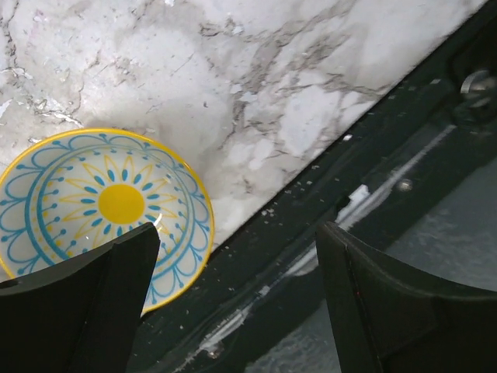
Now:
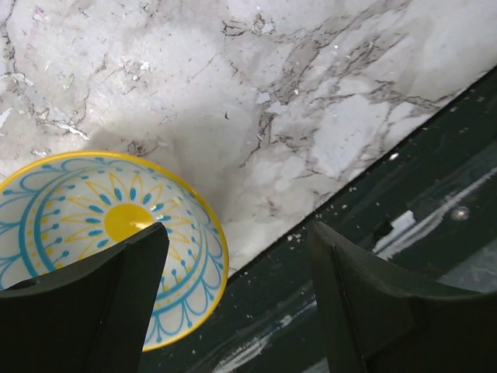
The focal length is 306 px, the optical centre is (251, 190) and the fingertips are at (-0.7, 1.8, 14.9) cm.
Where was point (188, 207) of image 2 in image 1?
[175, 183]
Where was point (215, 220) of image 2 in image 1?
[202, 187]
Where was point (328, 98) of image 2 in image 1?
[290, 88]
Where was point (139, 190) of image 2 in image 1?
[130, 171]
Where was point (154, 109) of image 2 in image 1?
[142, 100]
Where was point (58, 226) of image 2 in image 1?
[56, 206]
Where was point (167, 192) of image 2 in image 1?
[156, 171]
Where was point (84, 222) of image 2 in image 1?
[79, 203]
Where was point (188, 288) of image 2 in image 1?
[177, 256]
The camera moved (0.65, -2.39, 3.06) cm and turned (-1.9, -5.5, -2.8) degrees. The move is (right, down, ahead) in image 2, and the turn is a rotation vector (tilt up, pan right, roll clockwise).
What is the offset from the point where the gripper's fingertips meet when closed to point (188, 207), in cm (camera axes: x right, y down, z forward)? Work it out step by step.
In image 1: (175, 183)
Lens distortion: small
With the camera's turn undone = (175, 183) rotated by (1.9, 5.5, 2.8) degrees = (206, 170)
Parallax in y = 170 − 207 = -37 px
Pixels from centre = 170 − 190 = -20 px
Depth = (focal length × move down − pixels from centre × move ahead) ÷ parallax = (306 × (-2.39) − (-20) × 3.06) ÷ (-37) = (-731.34 − (-61.2)) ÷ (-37) = -670.14 ÷ (-37) = 18.1 cm
Right of the camera = (x − centre x) × depth ÷ focal length = (188 − 251) × 18.1 ÷ 306 = -3.7 cm
Down from the camera = (y − centre y) × depth ÷ focal length = (207 − 190) × 18.1 ÷ 306 = 1.0 cm
From the fingertips = (right, down, depth) − fingertips = (-3.7, 1.0, 18.1) − (-0.7, 1.8, 14.9) = (-3.0, -0.8, 3.2) cm
Would the fingertips close on that exact spot? no
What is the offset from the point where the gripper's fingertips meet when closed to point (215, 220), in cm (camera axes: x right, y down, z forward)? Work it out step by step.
In image 1: (202, 187)
Lens distortion: small
With the camera's turn undone = (202, 187) rotated by (1.9, 5.5, 2.8) degrees = (232, 175)
Parallax in y = 175 − 220 = -45 px
Pixels from centre = 175 − 190 = -15 px
Depth = (focal length × move down − pixels from centre × move ahead) ÷ parallax = (306 × (-2.39) − (-15) × 3.06) ÷ (-45) = (-731.34 − (-45.9)) ÷ (-45) = -685.44 ÷ (-45) = 15.2 cm
Right of the camera = (x − centre x) × depth ÷ focal length = (215 − 251) × 15.2 ÷ 306 = -1.8 cm
Down from the camera = (y − centre y) × depth ÷ focal length = (220 − 190) × 15.2 ÷ 306 = 1.5 cm
From the fingertips = (right, down, depth) − fingertips = (-1.8, 1.5, 15.2) − (-0.7, 1.8, 14.9) = (-1.1, -0.3, 0.3) cm
Would the fingertips close on that exact spot? yes
